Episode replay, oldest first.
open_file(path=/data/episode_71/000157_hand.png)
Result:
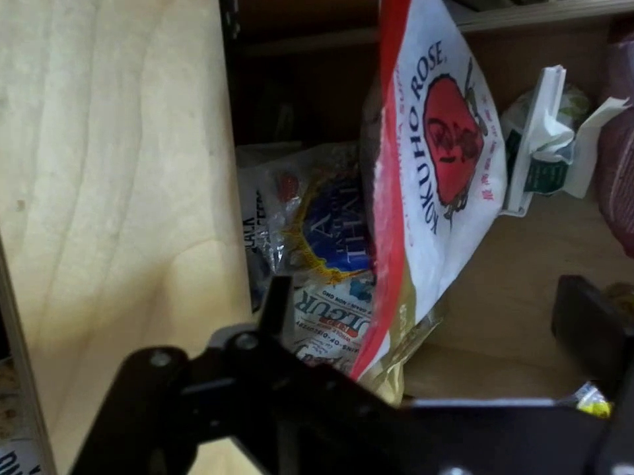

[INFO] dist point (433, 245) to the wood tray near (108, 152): 178 mm
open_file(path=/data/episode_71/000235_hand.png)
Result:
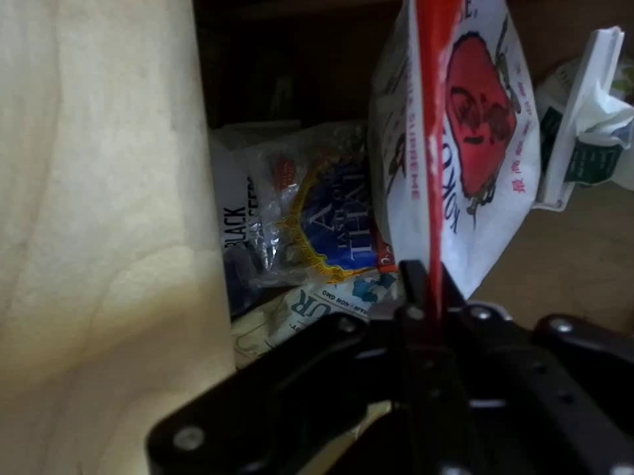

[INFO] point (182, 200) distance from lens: 166 mm
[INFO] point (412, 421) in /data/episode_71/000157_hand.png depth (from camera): 80 mm
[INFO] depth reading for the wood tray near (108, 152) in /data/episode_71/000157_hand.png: 174 mm
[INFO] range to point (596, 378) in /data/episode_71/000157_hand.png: 132 mm
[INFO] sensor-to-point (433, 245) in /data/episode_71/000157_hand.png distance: 277 mm
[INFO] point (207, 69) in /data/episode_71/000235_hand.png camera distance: 360 mm
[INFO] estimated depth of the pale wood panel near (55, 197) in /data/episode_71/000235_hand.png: 129 mm
